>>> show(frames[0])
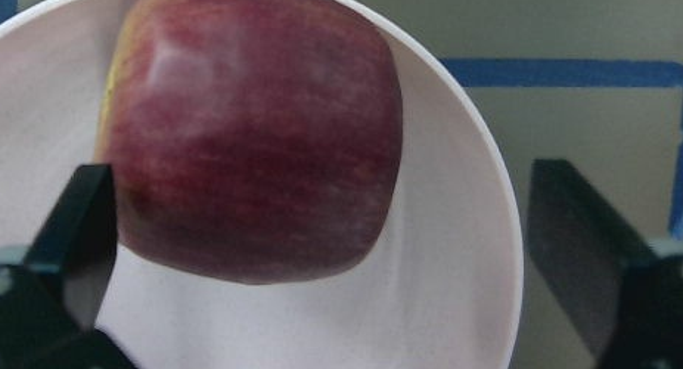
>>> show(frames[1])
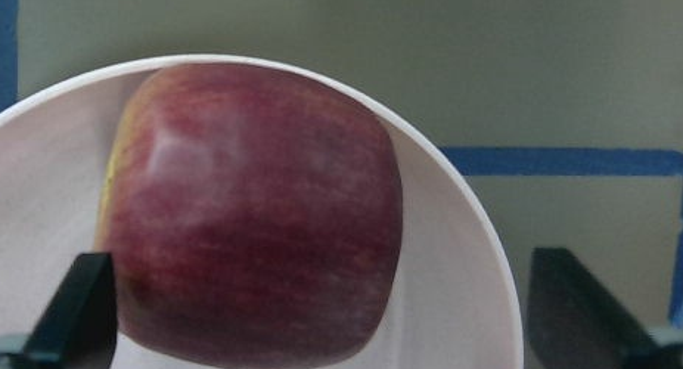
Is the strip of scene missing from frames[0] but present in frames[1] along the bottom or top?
top
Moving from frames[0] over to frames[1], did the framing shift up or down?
up
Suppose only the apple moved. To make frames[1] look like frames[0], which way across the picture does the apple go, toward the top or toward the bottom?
toward the top
